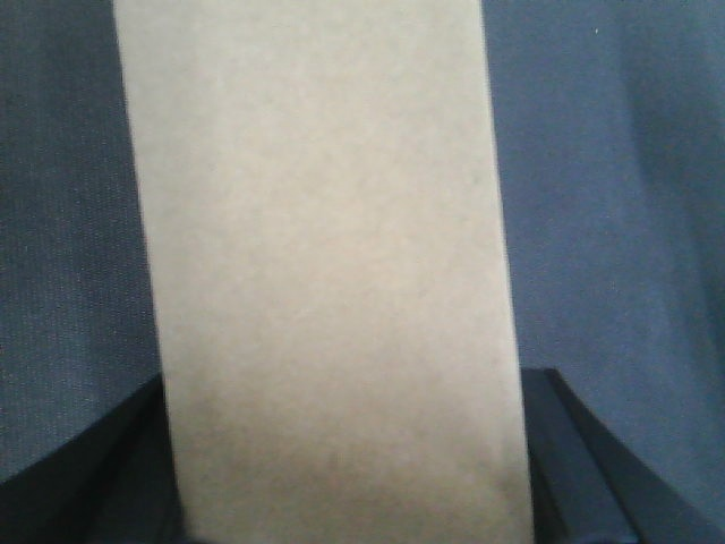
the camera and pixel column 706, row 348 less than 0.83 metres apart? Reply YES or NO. YES.
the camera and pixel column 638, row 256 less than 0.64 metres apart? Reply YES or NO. YES.
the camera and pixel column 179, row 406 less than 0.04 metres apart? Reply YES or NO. NO.
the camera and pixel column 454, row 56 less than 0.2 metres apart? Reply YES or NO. YES.
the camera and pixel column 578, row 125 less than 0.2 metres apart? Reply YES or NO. NO.
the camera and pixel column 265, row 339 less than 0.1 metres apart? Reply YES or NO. YES.
